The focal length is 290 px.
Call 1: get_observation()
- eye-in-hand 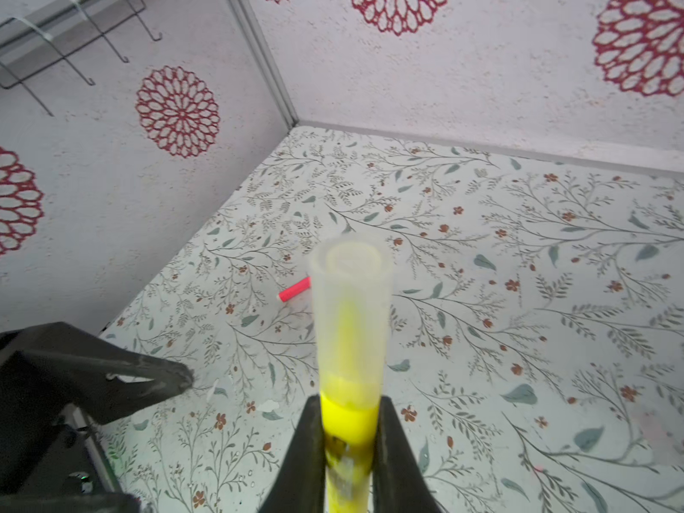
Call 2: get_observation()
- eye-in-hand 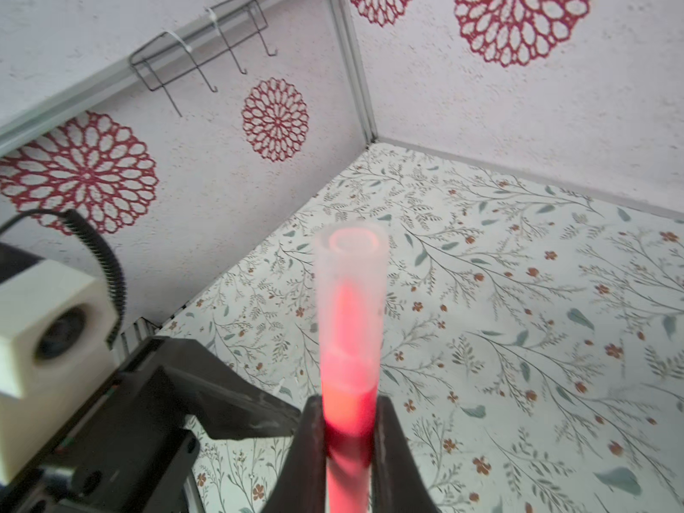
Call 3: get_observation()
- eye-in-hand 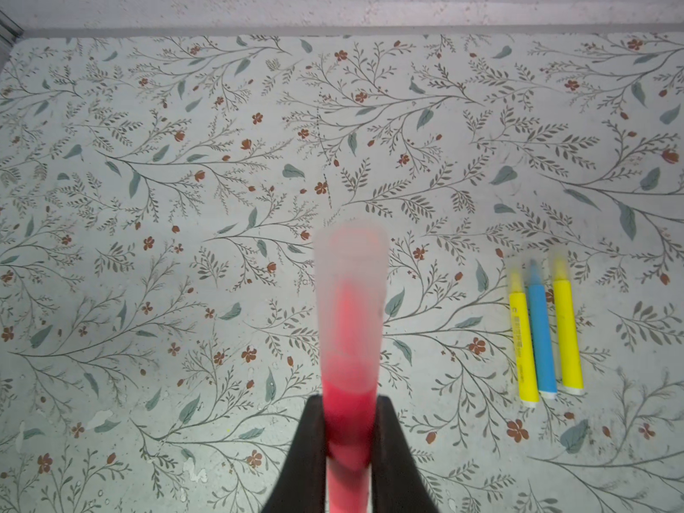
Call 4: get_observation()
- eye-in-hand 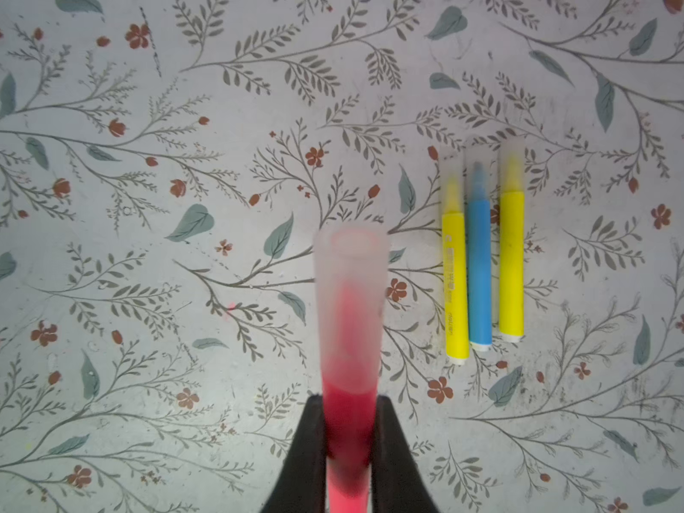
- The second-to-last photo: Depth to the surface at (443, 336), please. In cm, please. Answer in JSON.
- {"value_cm": 29.7}
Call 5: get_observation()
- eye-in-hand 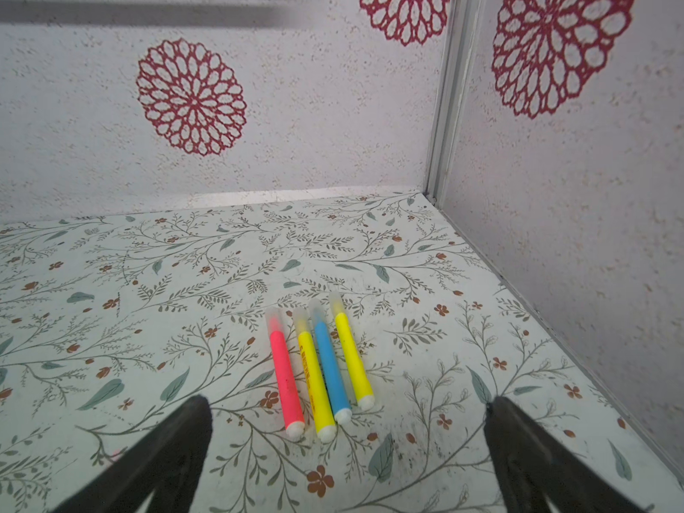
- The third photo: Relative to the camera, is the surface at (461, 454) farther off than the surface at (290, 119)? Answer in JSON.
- {"value": false}
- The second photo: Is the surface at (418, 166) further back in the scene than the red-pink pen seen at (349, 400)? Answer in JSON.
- {"value": true}
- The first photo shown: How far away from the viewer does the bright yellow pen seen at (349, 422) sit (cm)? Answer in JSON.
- {"value_cm": 7.8}
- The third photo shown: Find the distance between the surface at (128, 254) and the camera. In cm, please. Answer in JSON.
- {"value_cm": 38.1}
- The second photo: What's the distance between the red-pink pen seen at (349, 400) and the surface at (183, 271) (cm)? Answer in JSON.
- {"value_cm": 71.1}
